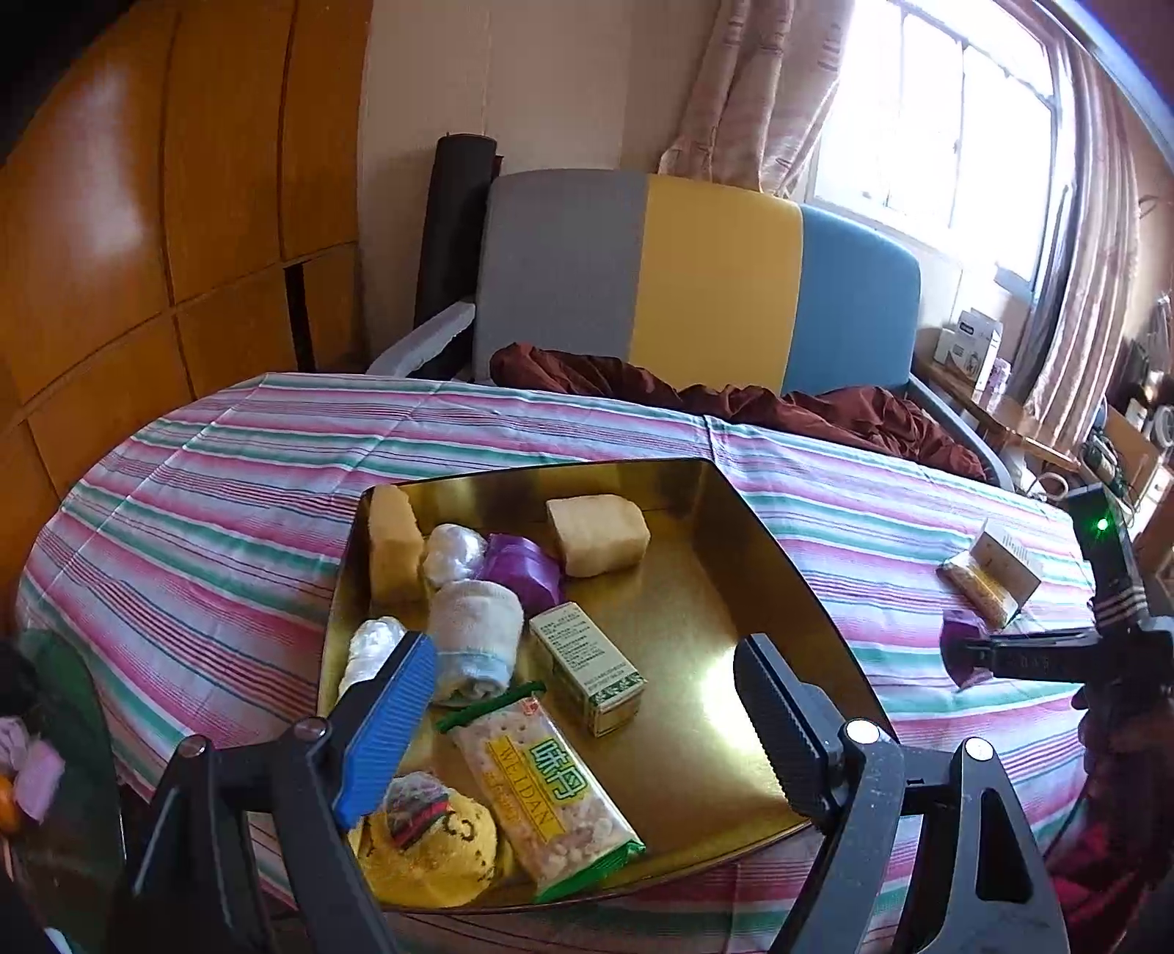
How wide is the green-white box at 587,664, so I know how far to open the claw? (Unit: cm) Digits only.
3.5

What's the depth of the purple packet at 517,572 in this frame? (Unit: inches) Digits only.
10.9

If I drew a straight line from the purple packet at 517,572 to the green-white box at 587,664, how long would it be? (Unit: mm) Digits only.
79

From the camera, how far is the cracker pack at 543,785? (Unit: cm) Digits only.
17.9

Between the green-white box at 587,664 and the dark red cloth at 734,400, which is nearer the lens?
green-white box

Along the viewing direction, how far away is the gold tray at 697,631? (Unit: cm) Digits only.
28.9

